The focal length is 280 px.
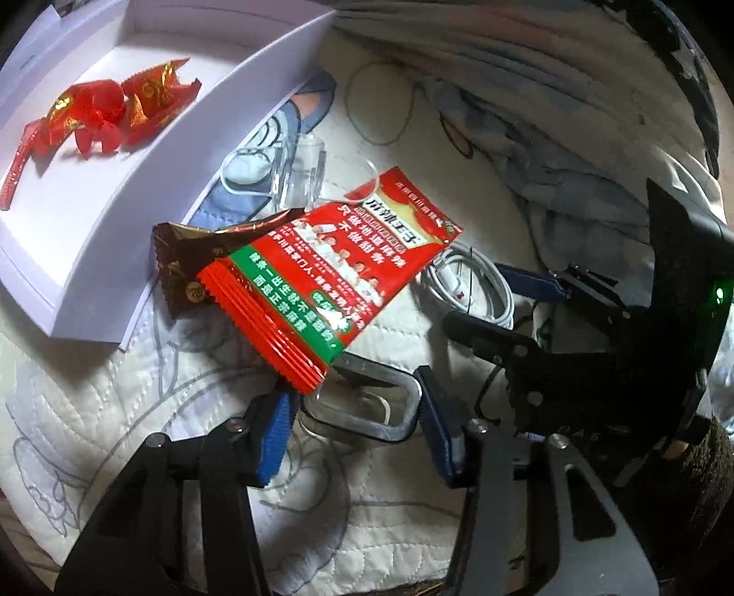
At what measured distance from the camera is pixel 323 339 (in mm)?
97

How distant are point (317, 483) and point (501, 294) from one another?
16.0 centimetres

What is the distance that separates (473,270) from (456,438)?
0.432 ft

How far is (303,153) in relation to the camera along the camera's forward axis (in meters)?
0.143

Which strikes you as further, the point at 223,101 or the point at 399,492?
the point at 399,492

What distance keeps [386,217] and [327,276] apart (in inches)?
1.91

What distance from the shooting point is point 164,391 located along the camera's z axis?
0.105m

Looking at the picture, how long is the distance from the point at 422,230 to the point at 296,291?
0.073m

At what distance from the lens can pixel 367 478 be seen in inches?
5.13

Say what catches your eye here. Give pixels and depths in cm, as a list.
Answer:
- white box (138, 184): 6.9 cm
- red snack packet (330, 275): 10.8 cm

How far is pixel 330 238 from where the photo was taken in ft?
0.385

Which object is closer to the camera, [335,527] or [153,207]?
[153,207]

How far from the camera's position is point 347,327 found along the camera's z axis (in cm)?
10.0

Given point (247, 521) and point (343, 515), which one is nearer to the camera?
point (247, 521)

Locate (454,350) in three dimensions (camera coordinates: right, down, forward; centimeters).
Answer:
(5.7, 3.3, 16.1)

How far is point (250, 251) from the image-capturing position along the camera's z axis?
0.340 ft

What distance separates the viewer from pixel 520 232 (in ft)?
0.704

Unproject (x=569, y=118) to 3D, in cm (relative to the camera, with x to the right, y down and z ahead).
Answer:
(15.8, -13.3, 13.5)
